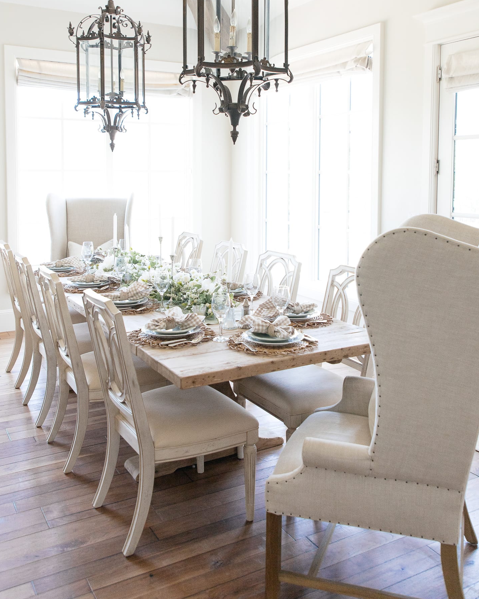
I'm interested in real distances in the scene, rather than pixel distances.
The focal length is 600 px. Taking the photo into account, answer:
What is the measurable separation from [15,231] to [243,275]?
269cm

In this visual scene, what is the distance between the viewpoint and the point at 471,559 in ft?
6.76

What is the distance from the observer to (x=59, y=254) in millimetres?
5007

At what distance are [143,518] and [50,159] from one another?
14.2ft

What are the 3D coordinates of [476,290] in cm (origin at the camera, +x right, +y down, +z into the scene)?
(56, -2, 140)

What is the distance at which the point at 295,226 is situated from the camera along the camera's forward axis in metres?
5.55

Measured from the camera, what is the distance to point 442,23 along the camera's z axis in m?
3.68

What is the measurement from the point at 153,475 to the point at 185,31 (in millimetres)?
1741

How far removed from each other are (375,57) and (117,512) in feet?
11.4

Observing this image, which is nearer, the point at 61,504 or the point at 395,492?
the point at 395,492

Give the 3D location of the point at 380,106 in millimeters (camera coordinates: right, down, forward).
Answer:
(1012, -1382, 4230)

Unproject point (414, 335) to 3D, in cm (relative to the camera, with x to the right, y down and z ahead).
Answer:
(43, 9, 147)

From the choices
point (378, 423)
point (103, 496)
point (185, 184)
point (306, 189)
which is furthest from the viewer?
point (185, 184)

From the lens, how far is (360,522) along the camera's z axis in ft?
5.48

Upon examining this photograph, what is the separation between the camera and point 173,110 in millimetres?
6120

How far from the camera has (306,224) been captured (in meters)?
5.34

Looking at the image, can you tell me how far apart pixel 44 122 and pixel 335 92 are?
2681 millimetres

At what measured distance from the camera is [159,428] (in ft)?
6.92

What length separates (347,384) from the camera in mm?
2161

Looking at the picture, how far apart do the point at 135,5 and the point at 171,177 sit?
64.9 inches

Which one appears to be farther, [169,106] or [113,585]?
[169,106]

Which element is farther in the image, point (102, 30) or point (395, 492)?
point (102, 30)

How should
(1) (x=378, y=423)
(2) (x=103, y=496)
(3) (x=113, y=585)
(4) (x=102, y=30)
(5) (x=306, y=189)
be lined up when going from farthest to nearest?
(5) (x=306, y=189)
(4) (x=102, y=30)
(2) (x=103, y=496)
(3) (x=113, y=585)
(1) (x=378, y=423)
